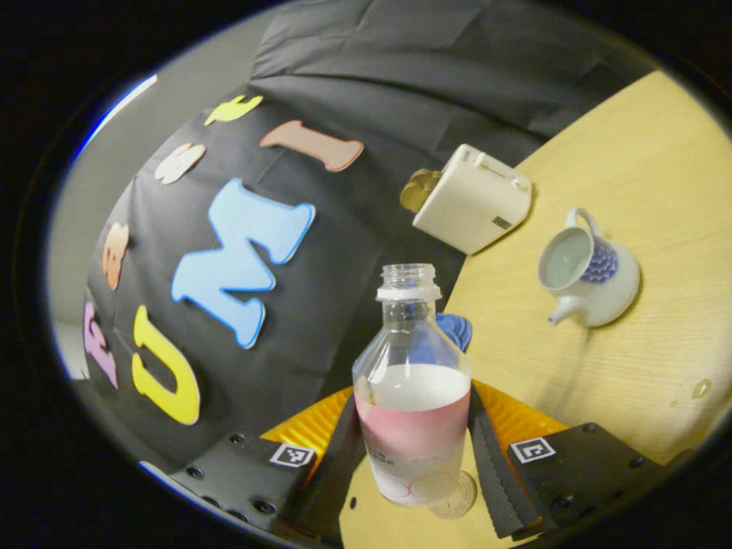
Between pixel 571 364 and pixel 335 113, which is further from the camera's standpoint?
pixel 335 113

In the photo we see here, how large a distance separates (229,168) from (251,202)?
0.614 ft

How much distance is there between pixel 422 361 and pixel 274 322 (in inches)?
18.23

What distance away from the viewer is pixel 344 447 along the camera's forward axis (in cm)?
8.1

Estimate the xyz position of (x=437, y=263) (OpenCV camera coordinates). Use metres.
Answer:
(0.166, -0.030, 0.550)

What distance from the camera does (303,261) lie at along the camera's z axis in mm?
529

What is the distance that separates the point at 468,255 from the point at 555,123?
515mm

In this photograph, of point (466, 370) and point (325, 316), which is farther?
point (325, 316)

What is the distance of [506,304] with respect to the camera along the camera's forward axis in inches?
13.00

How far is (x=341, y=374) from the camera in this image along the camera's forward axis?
48.3 cm

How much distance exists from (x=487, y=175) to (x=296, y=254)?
16.71 inches

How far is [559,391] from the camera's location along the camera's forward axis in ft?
0.481

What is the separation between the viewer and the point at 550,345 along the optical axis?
0.644 ft

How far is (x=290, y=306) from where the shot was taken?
509 mm

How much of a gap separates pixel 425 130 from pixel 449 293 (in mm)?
554

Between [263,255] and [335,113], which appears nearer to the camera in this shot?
[263,255]

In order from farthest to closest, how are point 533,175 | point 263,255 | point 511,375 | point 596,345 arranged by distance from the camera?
point 263,255 > point 533,175 > point 511,375 > point 596,345

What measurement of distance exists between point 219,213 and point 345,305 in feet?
1.432

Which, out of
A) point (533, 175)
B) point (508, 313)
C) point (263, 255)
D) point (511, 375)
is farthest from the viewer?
point (263, 255)

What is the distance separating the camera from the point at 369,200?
572 millimetres

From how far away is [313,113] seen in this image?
648 millimetres

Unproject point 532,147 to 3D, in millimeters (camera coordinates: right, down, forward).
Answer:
(406, -379, 433)

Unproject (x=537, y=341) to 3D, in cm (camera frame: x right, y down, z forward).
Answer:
(19.8, 9.1, 22.3)
